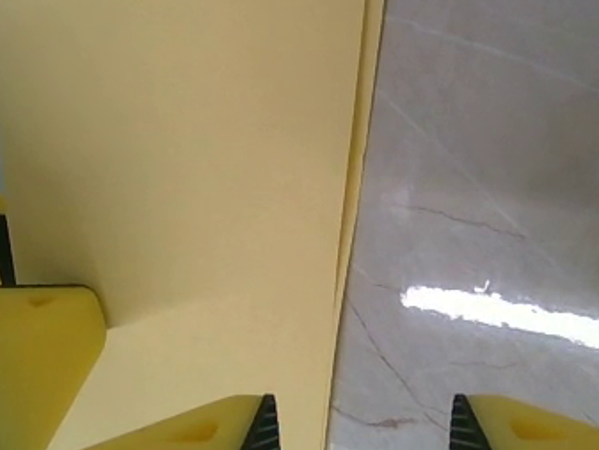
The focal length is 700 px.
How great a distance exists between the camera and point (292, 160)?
0.131m

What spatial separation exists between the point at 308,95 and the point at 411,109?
0.067 feet

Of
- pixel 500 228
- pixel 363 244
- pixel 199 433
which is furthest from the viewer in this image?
pixel 363 244

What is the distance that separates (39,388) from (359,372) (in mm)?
65

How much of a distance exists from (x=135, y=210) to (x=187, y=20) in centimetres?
4.5

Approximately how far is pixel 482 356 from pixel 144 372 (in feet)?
0.298

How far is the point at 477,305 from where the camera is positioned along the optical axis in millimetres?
117

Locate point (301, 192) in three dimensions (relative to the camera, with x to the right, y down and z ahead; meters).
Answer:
(0.001, -0.006, 0.133)

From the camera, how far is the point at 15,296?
15.2cm

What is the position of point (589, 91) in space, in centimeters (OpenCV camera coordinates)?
(4.0, -1.8, 9.2)

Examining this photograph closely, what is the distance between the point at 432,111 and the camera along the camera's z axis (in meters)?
0.109

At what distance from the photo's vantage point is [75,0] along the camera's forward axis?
5.31 inches

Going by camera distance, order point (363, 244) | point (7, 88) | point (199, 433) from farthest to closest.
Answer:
1. point (7, 88)
2. point (363, 244)
3. point (199, 433)

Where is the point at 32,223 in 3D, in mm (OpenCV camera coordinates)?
(-61, -1, 165)

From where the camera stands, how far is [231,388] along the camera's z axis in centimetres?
16.9

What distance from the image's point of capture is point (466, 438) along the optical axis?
8.2cm

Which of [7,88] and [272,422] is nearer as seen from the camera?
[272,422]

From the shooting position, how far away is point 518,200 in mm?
105

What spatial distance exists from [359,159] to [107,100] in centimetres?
5.5

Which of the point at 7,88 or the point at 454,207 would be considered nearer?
the point at 454,207

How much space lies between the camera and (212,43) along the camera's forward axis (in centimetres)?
12.8

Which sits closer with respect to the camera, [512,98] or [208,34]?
[512,98]

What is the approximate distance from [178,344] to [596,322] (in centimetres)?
9.8
